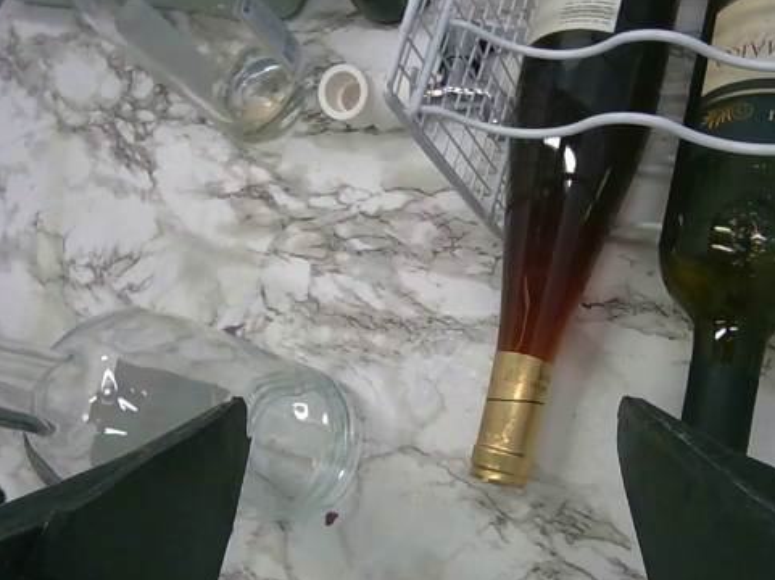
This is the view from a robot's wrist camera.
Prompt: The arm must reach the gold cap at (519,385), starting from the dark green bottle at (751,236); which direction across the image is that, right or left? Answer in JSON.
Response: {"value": "left"}

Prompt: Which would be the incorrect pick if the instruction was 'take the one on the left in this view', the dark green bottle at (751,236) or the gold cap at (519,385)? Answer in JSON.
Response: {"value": "the dark green bottle"}

